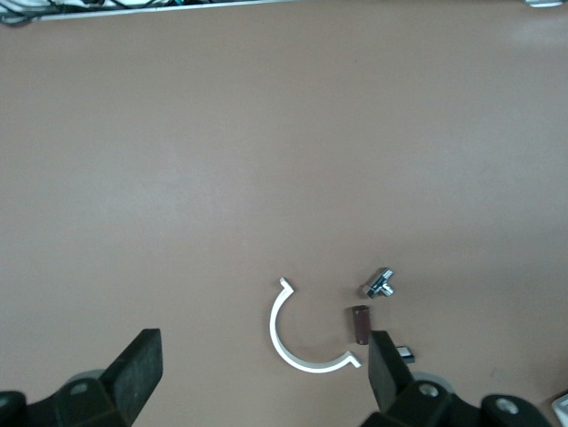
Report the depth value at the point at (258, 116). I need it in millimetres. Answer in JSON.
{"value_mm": 622}
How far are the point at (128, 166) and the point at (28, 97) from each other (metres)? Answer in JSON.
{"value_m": 0.217}
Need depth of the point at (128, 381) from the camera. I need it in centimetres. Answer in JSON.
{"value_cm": 11.9}
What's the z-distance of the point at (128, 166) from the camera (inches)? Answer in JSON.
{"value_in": 24.6}
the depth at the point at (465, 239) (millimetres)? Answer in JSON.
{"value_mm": 617}
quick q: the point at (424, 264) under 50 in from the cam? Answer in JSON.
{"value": true}
